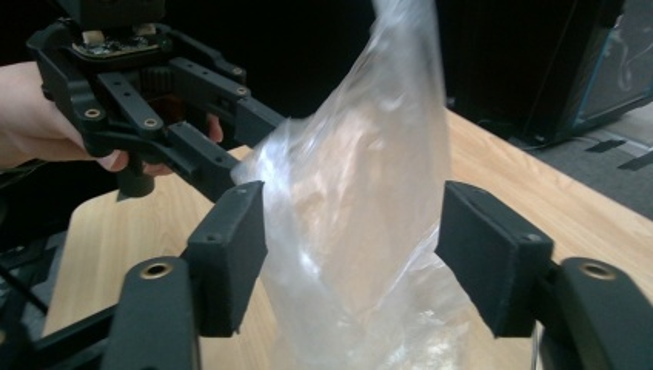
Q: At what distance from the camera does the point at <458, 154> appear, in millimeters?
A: I'd say 465 mm.
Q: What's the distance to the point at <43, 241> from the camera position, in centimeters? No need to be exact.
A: 142 cm, roughly.
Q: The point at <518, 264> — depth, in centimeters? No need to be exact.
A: 7 cm or so.
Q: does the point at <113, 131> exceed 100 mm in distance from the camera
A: Yes
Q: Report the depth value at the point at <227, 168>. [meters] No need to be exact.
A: Looks like 0.14 m.
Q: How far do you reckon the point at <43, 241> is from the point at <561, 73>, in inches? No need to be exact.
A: Best guess: 84 in.
